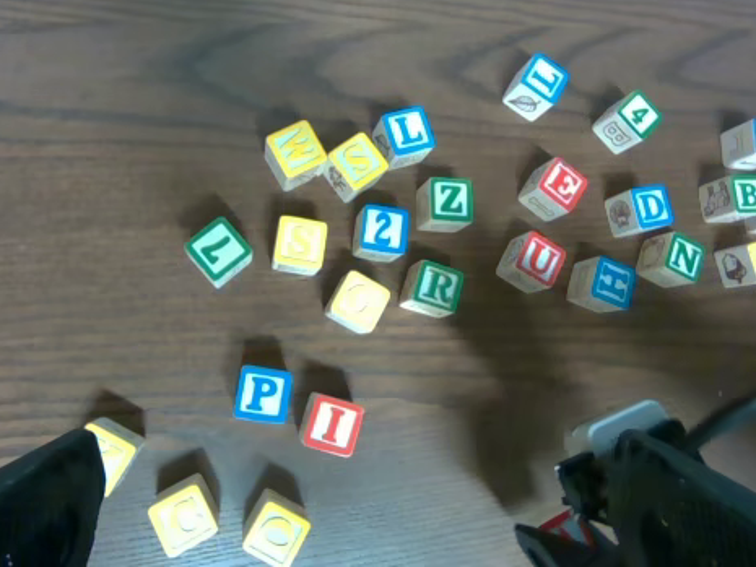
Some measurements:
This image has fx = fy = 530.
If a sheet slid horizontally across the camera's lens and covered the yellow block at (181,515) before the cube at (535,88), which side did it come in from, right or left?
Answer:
Left.
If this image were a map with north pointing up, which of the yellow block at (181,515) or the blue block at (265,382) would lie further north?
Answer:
The blue block.
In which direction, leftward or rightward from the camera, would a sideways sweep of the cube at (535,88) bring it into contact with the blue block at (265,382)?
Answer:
Leftward.
